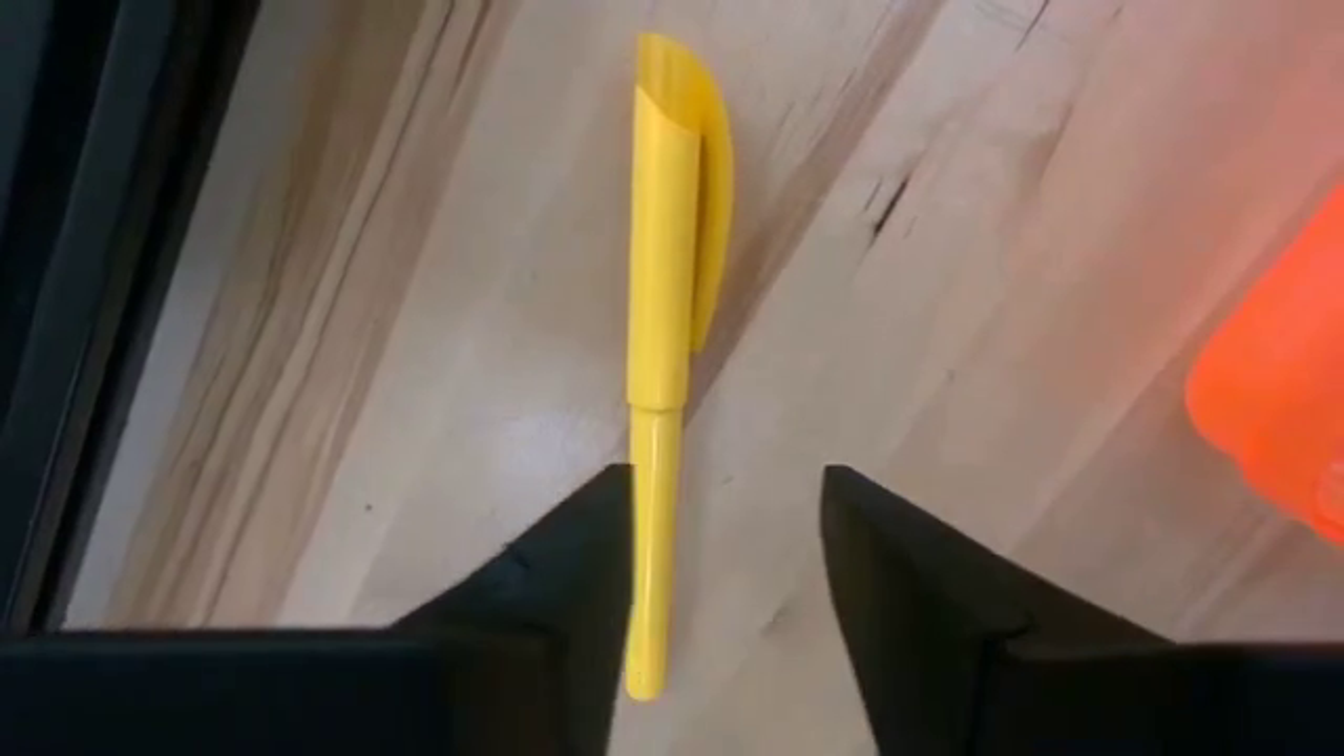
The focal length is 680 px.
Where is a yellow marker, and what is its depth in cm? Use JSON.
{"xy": [683, 143], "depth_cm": 11.4}
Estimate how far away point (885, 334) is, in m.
0.14
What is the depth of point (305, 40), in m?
0.11
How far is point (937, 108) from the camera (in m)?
0.12
